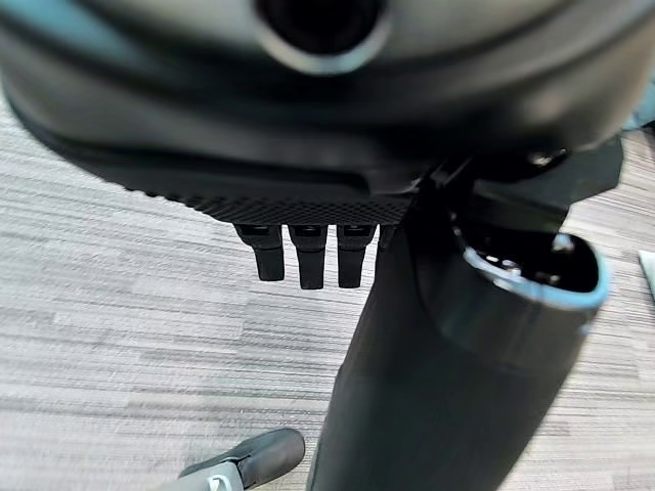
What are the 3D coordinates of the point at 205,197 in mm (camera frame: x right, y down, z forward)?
(-31, -14, 71)

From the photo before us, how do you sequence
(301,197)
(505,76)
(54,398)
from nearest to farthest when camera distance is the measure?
1. (505,76)
2. (301,197)
3. (54,398)

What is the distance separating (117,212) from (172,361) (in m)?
0.299

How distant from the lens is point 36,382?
49.6cm

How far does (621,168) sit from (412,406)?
0.071 meters

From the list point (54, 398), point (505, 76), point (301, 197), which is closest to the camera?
point (505, 76)

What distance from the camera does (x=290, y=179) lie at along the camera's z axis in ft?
0.202

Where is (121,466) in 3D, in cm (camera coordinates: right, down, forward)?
(-35.4, 33.5, 49.3)

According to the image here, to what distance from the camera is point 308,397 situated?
1.878 ft

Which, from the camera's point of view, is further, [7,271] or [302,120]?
[7,271]

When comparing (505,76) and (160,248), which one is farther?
(160,248)

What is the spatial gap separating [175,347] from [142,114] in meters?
0.595

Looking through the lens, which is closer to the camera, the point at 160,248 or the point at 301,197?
the point at 301,197

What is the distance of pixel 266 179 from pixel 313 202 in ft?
0.055

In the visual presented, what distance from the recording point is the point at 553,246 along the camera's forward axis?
0.222 ft

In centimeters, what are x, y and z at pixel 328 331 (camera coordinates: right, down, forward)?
(-2.8, 14.6, 60.7)

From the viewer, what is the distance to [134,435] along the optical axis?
0.505 m

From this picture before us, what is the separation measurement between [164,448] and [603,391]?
94.2 cm

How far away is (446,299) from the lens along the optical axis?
65 mm

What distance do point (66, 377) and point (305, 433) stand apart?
409 mm

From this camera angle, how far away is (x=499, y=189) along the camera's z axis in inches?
2.40

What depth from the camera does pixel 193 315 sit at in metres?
0.568

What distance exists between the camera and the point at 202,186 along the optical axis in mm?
63
